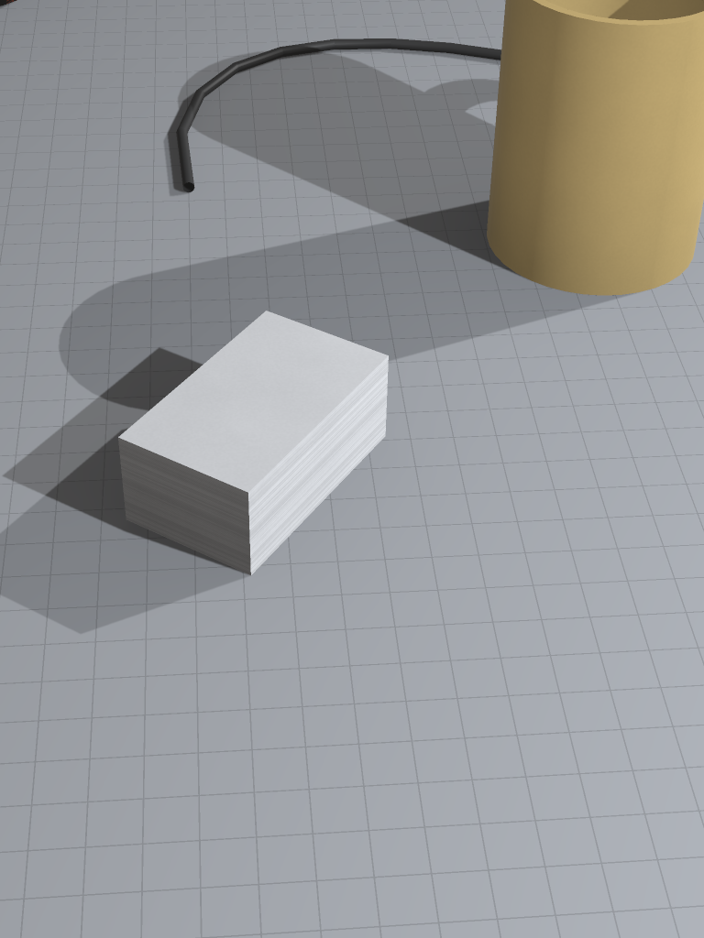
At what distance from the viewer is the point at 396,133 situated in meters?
0.583

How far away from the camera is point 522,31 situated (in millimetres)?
468

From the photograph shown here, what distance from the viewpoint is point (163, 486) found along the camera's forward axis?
40.4 cm

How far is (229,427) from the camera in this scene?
0.407 m

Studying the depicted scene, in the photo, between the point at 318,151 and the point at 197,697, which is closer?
the point at 197,697

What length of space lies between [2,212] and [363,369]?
6.78 inches

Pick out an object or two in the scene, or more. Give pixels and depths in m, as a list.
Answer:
- block (254, 440): 0.403 m

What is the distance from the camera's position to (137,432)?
1.327 ft

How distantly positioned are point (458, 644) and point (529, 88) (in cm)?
17.8

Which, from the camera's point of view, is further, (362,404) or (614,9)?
(614,9)

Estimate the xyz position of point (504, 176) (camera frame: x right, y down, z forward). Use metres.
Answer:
(0.047, -0.091, 0.501)

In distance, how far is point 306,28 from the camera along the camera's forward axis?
2.127 feet

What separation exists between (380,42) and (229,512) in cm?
29.9

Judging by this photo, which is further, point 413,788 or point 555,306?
point 555,306

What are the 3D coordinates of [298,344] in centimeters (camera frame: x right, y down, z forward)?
(-1.4, -3.3, 43.5)

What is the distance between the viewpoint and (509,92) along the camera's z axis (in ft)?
1.591

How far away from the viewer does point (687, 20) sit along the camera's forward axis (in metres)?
0.450

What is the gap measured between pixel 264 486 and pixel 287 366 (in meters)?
0.045
